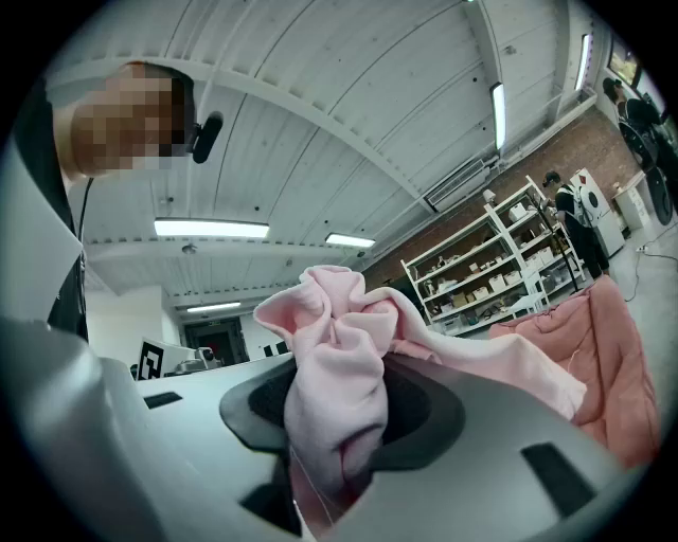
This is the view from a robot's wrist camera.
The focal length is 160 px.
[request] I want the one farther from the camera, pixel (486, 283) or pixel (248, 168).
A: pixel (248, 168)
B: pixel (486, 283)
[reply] B
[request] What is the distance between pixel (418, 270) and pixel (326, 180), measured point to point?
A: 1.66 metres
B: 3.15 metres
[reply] B
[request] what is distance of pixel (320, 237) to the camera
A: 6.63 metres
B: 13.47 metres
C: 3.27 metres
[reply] C
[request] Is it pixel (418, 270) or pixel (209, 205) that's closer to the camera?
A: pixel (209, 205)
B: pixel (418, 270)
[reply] A
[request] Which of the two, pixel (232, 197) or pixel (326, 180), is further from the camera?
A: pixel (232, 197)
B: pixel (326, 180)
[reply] B
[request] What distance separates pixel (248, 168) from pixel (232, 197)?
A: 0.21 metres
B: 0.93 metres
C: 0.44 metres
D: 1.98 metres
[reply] C
